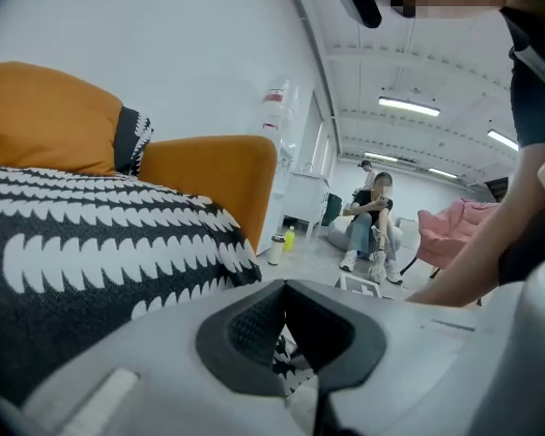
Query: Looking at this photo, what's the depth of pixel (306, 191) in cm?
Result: 199.4
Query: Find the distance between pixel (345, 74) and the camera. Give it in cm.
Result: 197.5
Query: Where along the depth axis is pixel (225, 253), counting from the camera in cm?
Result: 22.6
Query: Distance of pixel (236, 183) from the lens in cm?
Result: 28.8
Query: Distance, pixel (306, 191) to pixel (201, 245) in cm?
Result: 191.2
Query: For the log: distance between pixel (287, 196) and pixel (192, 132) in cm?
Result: 151.9
